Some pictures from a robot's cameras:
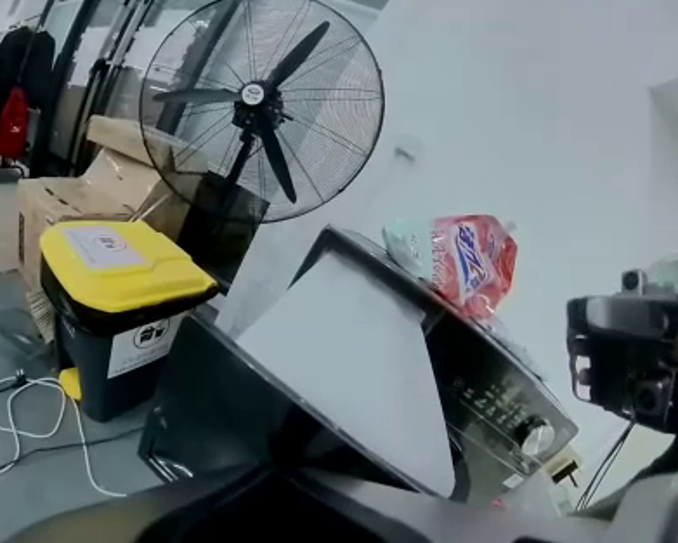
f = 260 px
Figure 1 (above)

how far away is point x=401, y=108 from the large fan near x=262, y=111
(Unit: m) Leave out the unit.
0.58

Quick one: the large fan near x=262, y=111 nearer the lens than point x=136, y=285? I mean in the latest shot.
no

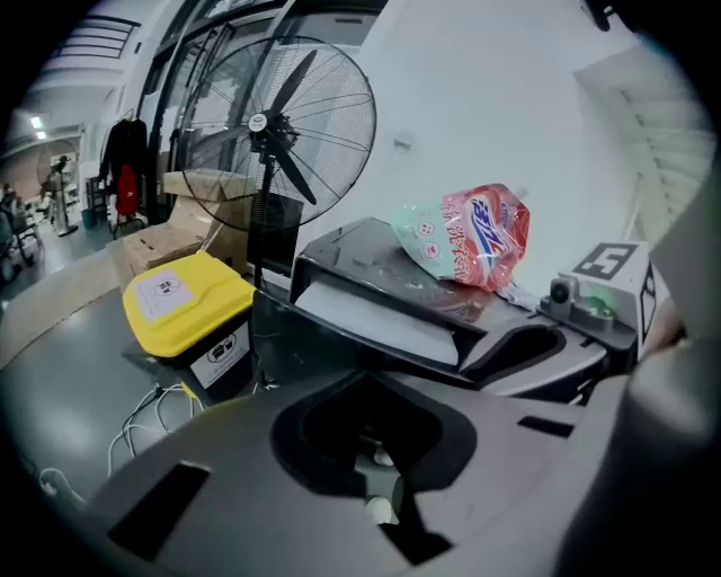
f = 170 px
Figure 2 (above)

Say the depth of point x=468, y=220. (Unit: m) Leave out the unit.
0.23

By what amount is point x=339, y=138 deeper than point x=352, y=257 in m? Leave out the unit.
0.30

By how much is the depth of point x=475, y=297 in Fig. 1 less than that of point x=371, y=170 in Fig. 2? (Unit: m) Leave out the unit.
0.20

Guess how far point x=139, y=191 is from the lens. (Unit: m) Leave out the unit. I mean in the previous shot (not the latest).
0.98

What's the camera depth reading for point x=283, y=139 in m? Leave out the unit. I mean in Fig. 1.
0.86

